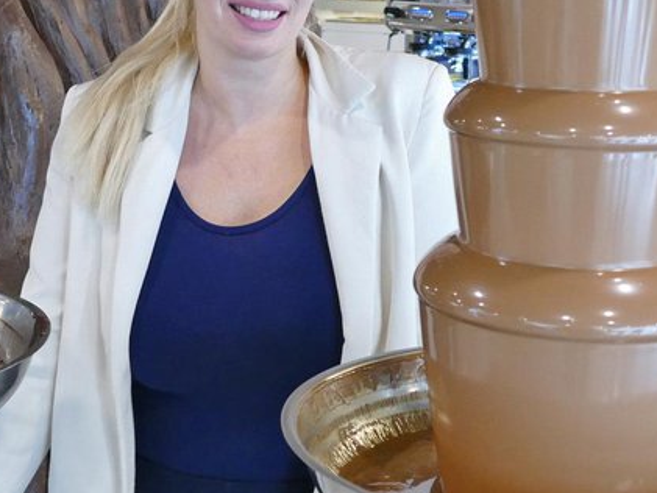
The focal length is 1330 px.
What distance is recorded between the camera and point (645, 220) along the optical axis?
0.70 m

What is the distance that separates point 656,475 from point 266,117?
3.67 ft

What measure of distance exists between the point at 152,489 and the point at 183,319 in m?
0.23

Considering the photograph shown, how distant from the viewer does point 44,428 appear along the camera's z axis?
5.34ft

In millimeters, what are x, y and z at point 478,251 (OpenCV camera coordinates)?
(81, 3, 733)

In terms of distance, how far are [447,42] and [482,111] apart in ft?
25.6

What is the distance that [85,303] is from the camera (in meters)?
1.65

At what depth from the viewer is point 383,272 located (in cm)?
170

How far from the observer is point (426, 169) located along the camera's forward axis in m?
1.72

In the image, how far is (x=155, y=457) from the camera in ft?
5.63

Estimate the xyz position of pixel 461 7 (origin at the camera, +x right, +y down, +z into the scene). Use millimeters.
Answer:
(815, -1472, 8147)

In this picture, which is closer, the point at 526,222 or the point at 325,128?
the point at 526,222

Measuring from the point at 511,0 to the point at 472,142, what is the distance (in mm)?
78

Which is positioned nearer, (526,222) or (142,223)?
(526,222)

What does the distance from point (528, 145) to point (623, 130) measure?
5cm

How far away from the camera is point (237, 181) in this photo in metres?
1.74

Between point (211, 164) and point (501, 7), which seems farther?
point (211, 164)

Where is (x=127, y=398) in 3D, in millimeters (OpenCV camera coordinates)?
(-247, 186, 1630)

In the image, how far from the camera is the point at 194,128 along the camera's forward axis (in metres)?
1.78

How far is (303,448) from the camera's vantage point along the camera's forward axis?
0.70 m

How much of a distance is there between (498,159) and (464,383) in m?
0.12
